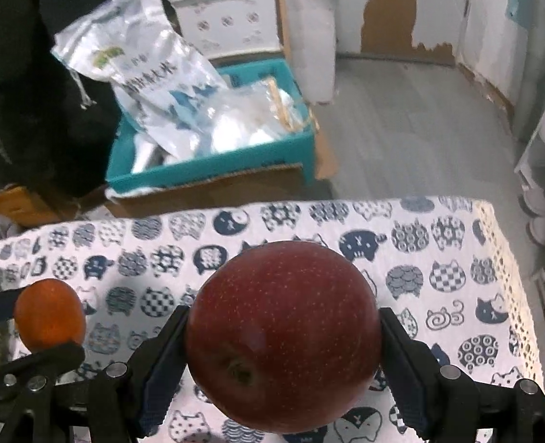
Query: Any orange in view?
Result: yep
